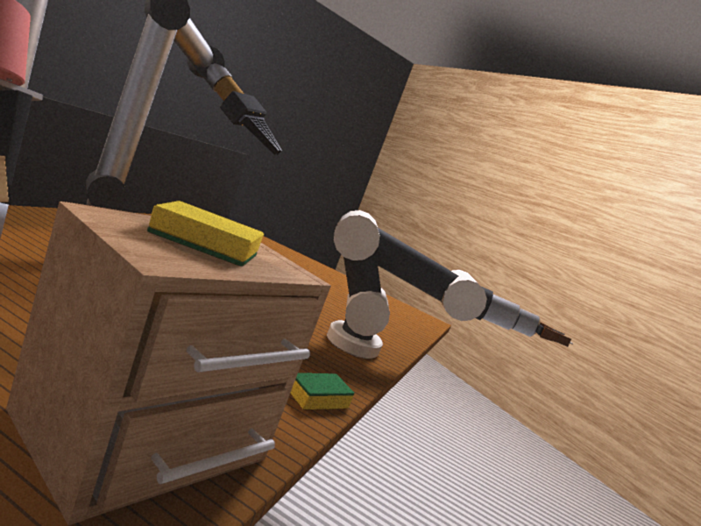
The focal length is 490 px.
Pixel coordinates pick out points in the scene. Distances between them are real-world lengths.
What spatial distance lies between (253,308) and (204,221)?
120mm

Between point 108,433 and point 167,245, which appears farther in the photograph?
point 167,245

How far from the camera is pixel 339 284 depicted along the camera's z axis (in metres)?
1.753

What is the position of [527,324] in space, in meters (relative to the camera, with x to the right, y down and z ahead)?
(0.430, 0.150, 1.186)

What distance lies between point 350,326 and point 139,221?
2.140 ft

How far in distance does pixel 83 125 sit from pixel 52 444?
1.117m

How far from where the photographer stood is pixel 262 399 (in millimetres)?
588

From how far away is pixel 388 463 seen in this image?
2.464 meters

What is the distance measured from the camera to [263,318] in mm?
531

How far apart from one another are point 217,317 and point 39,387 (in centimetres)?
22.4

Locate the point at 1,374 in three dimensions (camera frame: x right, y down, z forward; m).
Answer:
(-0.455, 0.145, 0.634)

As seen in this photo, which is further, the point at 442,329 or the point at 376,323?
the point at 442,329

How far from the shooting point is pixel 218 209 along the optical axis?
2.053 metres

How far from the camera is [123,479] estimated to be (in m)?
0.477

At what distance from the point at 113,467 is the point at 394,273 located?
80.6cm

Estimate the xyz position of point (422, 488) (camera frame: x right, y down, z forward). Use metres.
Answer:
(0.351, 1.095, 2.363)

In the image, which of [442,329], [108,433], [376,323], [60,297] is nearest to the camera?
[108,433]

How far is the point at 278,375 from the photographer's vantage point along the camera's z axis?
59.2 centimetres

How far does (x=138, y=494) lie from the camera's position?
0.500 meters

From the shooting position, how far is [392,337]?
138.6 cm

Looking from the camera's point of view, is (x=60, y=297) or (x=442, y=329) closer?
(x=60, y=297)

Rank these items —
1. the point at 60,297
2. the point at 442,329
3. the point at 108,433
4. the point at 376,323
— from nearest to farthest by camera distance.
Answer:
the point at 108,433
the point at 60,297
the point at 376,323
the point at 442,329

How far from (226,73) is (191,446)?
92.8 centimetres
